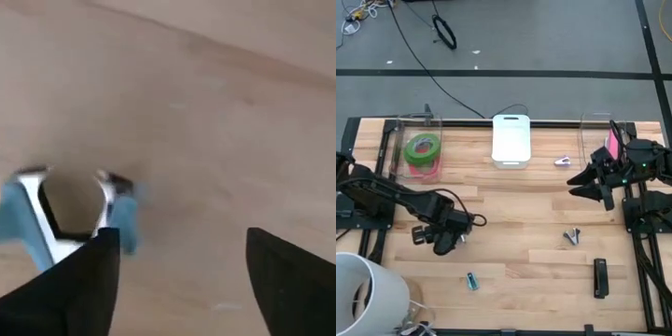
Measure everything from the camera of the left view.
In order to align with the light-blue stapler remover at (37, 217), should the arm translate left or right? left
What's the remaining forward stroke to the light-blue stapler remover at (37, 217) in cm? 1.3
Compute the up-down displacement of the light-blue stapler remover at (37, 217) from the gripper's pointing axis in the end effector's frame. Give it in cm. up by 0.4
